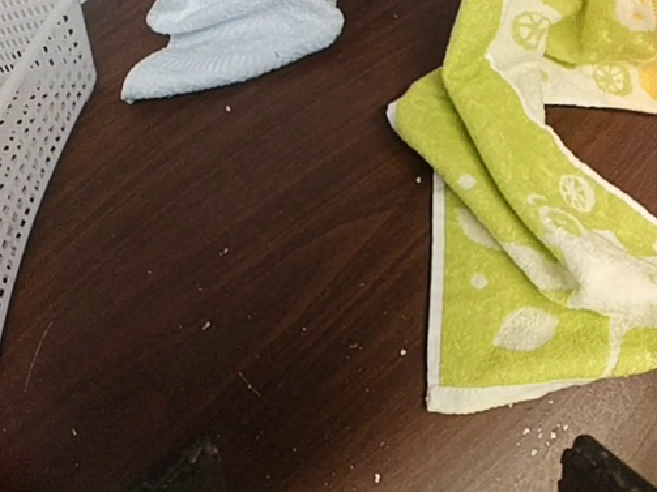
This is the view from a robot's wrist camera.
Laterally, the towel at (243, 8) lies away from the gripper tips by 0.114 m to the left.
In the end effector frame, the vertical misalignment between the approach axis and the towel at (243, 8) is 0.126 m up.
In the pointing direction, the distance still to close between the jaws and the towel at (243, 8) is 0.277 m.
